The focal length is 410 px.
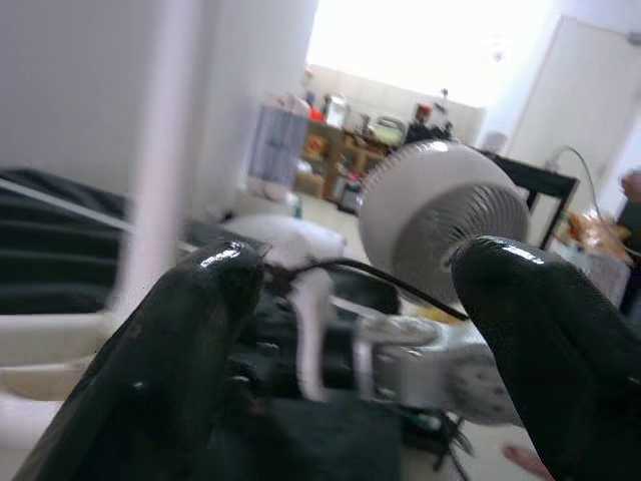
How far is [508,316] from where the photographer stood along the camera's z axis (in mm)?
78

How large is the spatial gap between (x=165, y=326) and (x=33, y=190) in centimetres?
66.0

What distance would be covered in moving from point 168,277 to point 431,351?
223mm

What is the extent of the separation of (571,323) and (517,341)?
0.042ft

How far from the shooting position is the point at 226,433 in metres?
0.271

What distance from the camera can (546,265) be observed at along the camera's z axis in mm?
75

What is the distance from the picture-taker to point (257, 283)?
0.094 meters

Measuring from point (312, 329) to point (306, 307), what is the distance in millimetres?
16

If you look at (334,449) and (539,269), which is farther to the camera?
(334,449)

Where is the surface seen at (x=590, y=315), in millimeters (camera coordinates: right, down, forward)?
(42, 12, 64)

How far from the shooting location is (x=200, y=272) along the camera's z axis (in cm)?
7.6

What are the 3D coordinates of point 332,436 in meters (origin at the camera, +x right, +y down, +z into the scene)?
(0.007, 0.147, 0.300)

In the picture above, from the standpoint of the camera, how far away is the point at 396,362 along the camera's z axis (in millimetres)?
268

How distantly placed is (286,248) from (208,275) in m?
0.201

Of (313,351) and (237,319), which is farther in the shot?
(313,351)

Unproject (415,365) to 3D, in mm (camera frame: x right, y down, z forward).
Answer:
(60, 83, 266)

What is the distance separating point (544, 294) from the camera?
0.230ft

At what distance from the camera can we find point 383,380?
0.898 ft

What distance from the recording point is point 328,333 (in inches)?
11.03

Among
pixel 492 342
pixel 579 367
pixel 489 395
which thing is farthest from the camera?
pixel 489 395

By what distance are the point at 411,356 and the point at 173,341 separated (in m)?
0.228

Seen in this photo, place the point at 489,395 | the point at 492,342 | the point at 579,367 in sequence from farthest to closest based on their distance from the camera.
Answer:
the point at 489,395, the point at 492,342, the point at 579,367
